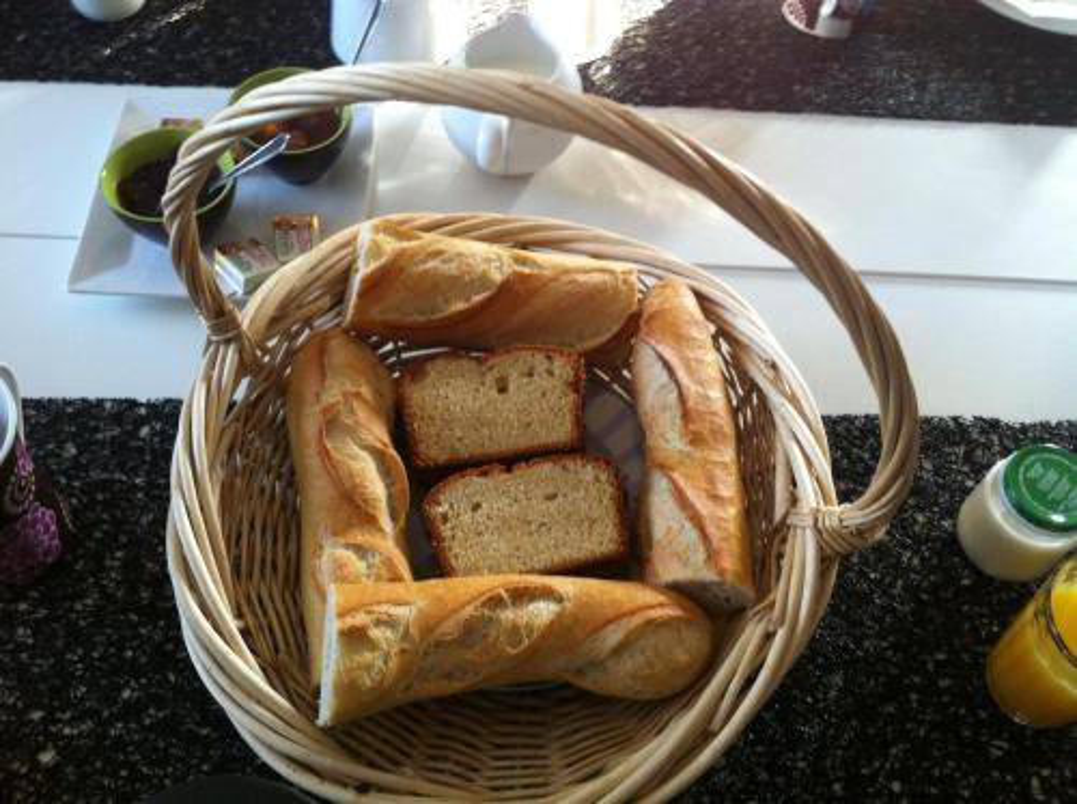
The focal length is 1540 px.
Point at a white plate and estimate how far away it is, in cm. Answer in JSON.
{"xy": [246, 216], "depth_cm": 92.7}
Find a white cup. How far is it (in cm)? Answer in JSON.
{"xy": [500, 130], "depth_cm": 92.5}
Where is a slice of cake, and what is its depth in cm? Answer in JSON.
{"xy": [528, 518], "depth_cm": 81.7}
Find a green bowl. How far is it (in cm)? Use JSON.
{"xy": [151, 154], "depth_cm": 91.9}
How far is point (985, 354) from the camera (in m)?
0.938
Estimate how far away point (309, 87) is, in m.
0.695
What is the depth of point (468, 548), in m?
0.804
